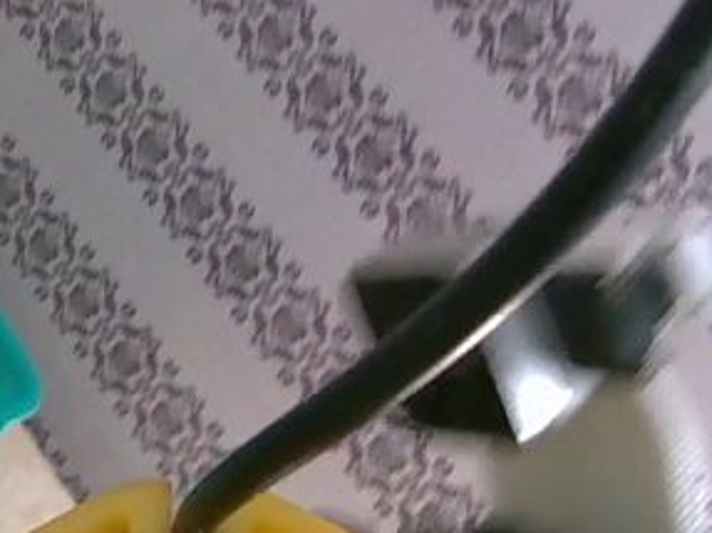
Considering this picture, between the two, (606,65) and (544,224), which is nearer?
(544,224)

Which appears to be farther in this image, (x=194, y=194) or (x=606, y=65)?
(x=194, y=194)

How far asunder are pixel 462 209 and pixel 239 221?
0.170 meters

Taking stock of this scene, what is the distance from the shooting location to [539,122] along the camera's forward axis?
70.3 centimetres

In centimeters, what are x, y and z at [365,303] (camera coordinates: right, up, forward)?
(0.2, -0.8, 22.2)

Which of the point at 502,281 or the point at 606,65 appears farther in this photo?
the point at 606,65

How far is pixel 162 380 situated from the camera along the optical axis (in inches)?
31.17

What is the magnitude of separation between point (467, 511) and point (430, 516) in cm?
2.7

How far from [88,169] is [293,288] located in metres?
0.200

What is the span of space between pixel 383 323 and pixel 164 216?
0.583 meters

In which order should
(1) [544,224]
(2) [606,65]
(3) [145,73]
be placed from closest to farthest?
(1) [544,224] < (2) [606,65] < (3) [145,73]

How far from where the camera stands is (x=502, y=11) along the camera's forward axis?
2.292 feet

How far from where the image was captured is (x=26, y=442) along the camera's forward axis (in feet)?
2.421

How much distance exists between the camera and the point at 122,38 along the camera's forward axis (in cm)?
76.6

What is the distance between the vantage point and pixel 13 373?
1.994ft

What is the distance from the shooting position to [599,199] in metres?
0.069

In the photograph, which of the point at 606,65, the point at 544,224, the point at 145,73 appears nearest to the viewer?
the point at 544,224

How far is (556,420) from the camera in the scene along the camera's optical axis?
20.3 centimetres

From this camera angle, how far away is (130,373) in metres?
0.798

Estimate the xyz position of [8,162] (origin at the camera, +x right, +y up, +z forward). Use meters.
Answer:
(-0.297, 0.089, 0.803)

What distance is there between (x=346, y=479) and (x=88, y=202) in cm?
30.2

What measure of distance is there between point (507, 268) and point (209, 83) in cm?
70.8

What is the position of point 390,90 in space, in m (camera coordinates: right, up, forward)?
(0.024, 0.129, 0.723)
